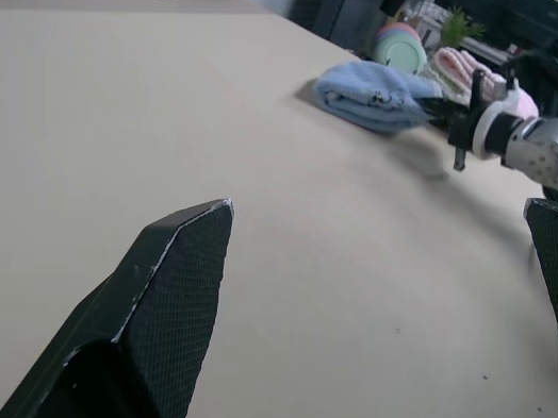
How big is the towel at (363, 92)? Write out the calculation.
Physical span ~ 14.1 cm
Endpoints: (319, 78), (428, 113)
Span in pixels = sqrt((428 - 319)**2 + (113 - 78)**2) = 114 px
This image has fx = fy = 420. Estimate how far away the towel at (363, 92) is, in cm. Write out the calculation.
Depth = focal length * physical span / span in pixels = 420 * 14.1 / 114 = 51.9 cm
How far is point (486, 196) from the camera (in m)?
0.503
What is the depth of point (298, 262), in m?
0.270
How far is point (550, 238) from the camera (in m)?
0.090
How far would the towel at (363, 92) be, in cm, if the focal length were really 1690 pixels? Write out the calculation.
Depth = focal length * physical span / span in pixels = 1690 * 14.1 / 114 = 209.0 cm
